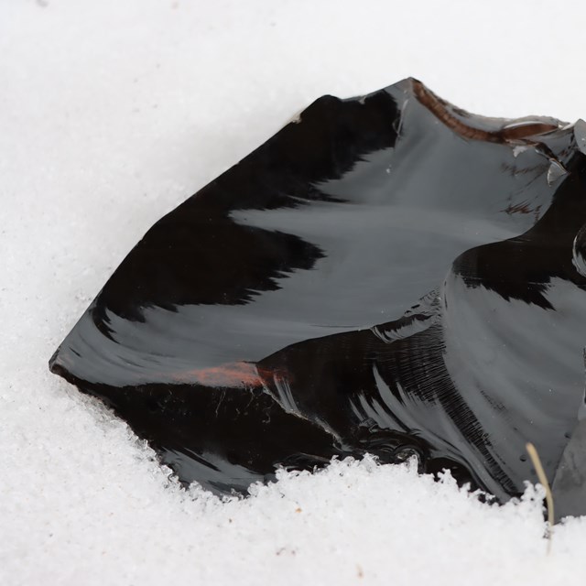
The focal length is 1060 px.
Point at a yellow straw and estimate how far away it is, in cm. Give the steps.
Position in the image: (545, 486)
Edges: (530, 442), (550, 549)
Span in the image = sqrt((550 - 530)^2 + (549 - 442)^2) = 109 px
Physical span ≈ 2.5 cm
Depth = focal length * physical span / span in the image = 1060 * 2.5 / 109 = 24.3 cm
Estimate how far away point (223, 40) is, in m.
0.289
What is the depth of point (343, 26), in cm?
29.0
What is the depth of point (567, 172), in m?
0.251
